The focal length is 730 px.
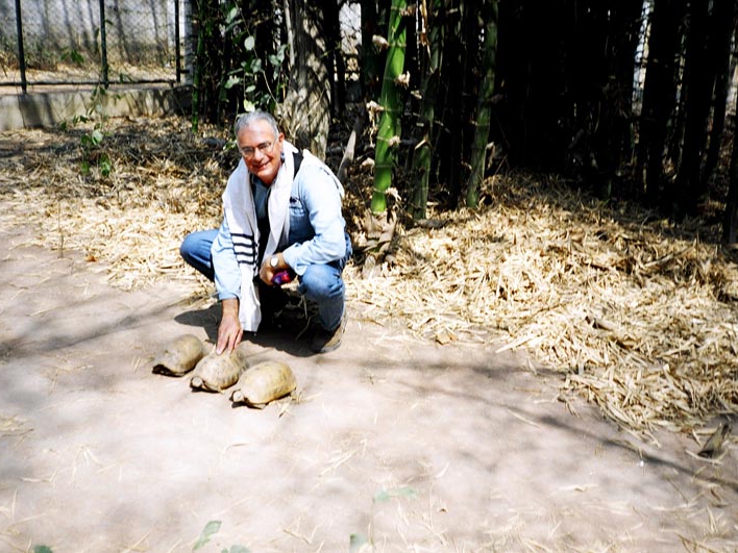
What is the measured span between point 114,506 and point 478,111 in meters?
3.40

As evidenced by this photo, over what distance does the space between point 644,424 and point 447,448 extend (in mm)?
908

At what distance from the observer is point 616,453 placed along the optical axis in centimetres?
292

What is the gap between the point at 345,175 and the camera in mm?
5169

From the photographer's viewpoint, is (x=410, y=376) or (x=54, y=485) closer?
(x=54, y=485)

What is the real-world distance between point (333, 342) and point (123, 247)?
1.84 m

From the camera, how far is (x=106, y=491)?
8.24 feet

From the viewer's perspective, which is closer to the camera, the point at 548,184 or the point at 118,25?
the point at 548,184

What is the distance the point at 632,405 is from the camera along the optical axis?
10.6 ft

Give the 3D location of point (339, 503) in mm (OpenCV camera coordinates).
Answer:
(-103, 786, 2536)

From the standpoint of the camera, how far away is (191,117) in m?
8.69

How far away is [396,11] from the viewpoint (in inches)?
157

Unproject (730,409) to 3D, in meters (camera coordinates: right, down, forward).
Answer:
(1.61, 0.59, 3.25)

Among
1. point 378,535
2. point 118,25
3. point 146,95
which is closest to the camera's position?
point 378,535

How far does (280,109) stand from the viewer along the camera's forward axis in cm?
532

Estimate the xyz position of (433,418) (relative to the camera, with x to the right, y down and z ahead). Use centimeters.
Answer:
(27, 60, 309)

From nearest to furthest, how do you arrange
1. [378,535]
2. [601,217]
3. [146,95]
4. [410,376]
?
[378,535] < [410,376] < [601,217] < [146,95]

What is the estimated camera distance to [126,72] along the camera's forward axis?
11.0 meters

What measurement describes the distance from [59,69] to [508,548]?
11.0 meters

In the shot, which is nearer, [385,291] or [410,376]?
[410,376]

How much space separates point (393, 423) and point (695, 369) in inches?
60.6

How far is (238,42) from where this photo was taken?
19.5 feet

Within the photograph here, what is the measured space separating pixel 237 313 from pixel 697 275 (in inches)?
105
